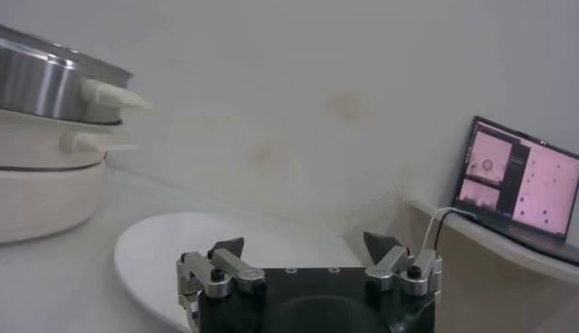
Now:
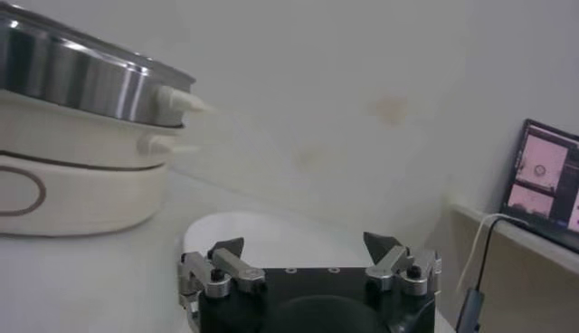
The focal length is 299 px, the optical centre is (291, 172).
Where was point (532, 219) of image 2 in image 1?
[480, 211]
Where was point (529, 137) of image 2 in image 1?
[478, 133]
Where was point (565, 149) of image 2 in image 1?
[510, 145]
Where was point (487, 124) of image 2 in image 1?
[439, 121]
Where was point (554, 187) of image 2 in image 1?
[500, 181]
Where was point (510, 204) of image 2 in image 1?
[461, 198]
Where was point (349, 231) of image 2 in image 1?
[309, 228]
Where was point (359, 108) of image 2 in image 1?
[317, 105]
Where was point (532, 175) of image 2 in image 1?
[481, 169]
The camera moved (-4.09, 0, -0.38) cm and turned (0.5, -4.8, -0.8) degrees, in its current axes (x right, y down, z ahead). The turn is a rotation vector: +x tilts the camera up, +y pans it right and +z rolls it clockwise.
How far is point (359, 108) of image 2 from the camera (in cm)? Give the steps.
In image 1: (317, 105)
Lens distortion: small
Without the rotation = (317, 105) rotated by (-0.5, 4.8, 0.8) degrees = (343, 108)
Shift in x = 343 - 359 = -16 px
Pixels from centre = 343 - 291 = 52 px
Depth = (focal length × move right - pixels from centre × move ahead) / shift = (299 × (-4.09) - 52 × (-0.38)) / (-16) = (-1222.91 - (-19.76)) / (-16) = -1203.15 / (-16) = 75.2 cm
